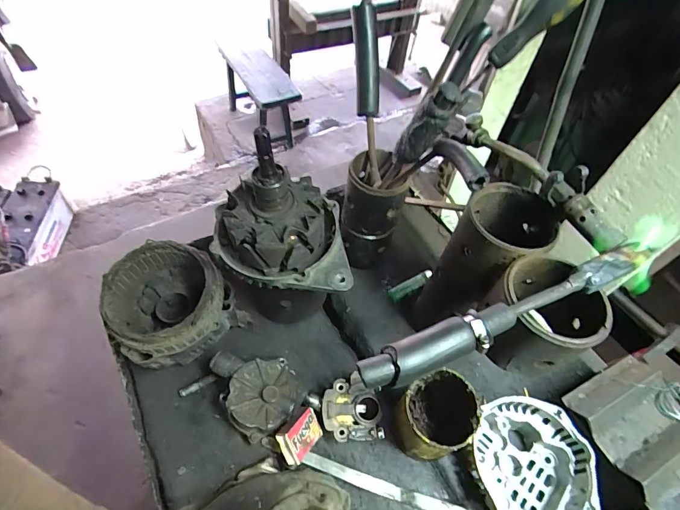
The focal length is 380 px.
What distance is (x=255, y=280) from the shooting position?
15.54 inches

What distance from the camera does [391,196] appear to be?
45.9 centimetres

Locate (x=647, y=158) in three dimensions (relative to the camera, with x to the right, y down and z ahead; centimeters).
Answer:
(40.8, -12.8, 50.3)

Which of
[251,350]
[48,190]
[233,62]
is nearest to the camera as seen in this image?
[251,350]

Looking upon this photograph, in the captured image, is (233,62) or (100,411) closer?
(100,411)

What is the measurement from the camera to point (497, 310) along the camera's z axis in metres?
0.29

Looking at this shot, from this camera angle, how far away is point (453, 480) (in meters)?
0.44

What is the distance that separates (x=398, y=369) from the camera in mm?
261

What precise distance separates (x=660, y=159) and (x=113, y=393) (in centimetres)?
158.5

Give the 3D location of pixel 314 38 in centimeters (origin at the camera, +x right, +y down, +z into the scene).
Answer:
(-14.8, -126.5, 221.6)

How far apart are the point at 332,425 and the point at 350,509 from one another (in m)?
0.09

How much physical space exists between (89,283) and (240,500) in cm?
144.2

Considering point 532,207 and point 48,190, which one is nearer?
point 532,207

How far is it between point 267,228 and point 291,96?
181.9 cm

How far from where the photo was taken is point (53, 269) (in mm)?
1548

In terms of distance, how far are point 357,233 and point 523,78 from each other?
27.1cm

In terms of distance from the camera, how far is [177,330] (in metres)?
0.42

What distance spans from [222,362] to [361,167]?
1.011ft

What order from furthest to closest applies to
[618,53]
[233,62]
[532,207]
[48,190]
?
1. [233,62]
2. [48,190]
3. [618,53]
4. [532,207]

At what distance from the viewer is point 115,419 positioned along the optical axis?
1.29m

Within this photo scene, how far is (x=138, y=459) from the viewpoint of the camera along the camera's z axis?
48.79 inches

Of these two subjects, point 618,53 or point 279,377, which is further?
point 618,53

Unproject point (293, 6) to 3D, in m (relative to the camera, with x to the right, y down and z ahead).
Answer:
(-0.227, -1.209, 1.848)
